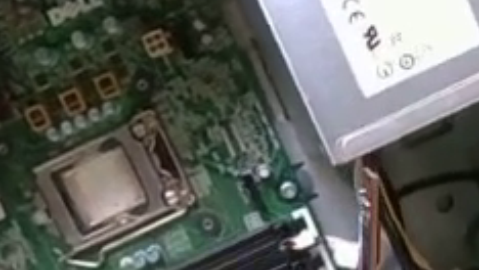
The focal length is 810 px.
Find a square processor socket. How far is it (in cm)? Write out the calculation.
Pixel: (119, 185)
Edge pixels: (54, 220), (176, 158)
Span in pixels = sqrt((176 - 54)**2 + (220 - 158)**2) = 137 px
Real span ~ 6.7 cm
Depth = focal length * real span / span in pixels = 810 * 6.7 / 137 = 39.6 cm
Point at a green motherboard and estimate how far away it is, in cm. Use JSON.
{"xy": [50, 123], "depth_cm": 39.2}
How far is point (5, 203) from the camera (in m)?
0.397
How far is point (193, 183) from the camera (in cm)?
40.1
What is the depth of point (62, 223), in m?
0.394
